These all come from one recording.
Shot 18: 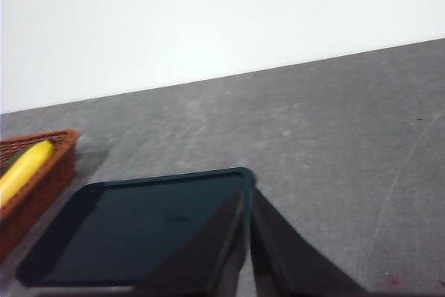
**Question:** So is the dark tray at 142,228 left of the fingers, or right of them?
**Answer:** Left

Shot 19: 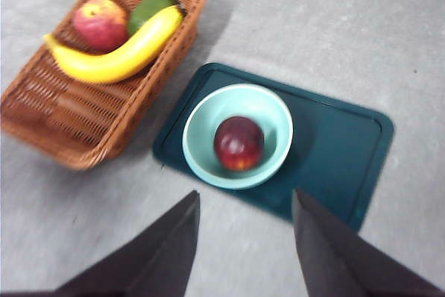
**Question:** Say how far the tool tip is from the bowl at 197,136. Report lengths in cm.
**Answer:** 26.8 centimeters

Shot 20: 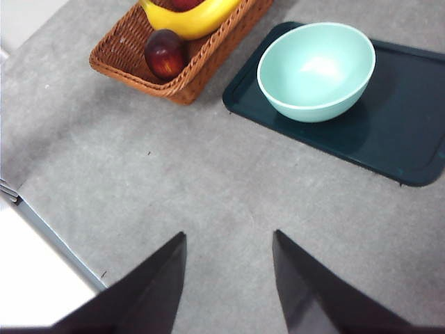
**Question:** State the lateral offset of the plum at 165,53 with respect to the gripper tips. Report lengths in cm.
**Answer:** 8.4 centimeters to the left

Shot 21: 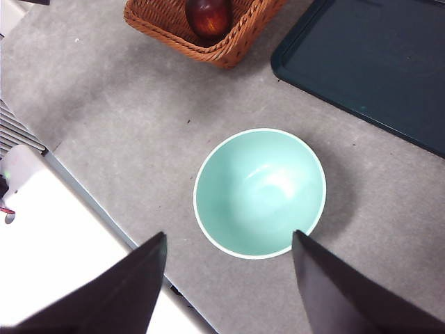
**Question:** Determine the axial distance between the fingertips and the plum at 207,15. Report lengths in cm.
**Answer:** 31.3 centimeters

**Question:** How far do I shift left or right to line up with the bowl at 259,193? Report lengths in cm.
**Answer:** 3.3 centimeters to the right

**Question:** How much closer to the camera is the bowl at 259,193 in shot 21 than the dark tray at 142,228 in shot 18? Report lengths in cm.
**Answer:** 6.9 centimeters

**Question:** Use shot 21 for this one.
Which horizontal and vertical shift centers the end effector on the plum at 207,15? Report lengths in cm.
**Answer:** 2.5 centimeters to the left, 10.4 centimeters up

